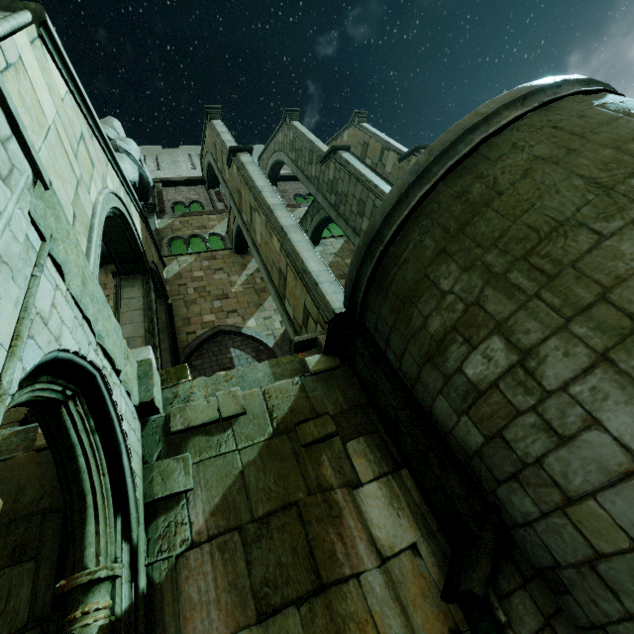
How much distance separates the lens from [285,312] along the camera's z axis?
30.1ft

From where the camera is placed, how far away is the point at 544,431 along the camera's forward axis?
2949 millimetres

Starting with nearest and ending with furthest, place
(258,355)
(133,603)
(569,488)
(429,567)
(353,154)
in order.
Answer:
(569,488) → (133,603) → (429,567) → (258,355) → (353,154)

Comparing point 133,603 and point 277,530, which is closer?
point 133,603

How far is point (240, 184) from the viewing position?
11953 millimetres

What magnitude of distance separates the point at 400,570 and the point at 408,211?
4490mm

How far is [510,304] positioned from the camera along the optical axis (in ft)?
10.7

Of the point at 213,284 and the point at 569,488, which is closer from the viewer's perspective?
the point at 569,488

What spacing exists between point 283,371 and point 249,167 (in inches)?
332

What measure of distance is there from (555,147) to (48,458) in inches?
287

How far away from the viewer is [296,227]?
28.2 ft

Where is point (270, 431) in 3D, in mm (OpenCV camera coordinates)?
(-691, 1717, 4758)

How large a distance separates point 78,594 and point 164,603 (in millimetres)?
870

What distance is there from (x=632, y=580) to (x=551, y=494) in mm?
679

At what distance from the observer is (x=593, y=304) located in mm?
2787

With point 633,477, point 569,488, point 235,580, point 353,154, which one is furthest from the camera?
point 353,154

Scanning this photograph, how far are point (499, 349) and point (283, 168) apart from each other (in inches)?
1170

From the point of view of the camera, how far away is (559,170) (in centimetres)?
339

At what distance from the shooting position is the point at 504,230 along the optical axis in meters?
3.48

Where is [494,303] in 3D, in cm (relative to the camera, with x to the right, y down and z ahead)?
(190, -14, 339)

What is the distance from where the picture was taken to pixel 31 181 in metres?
2.55

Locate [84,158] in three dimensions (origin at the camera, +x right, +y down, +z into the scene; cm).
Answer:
(-328, -223, 448)

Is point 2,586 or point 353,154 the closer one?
point 2,586
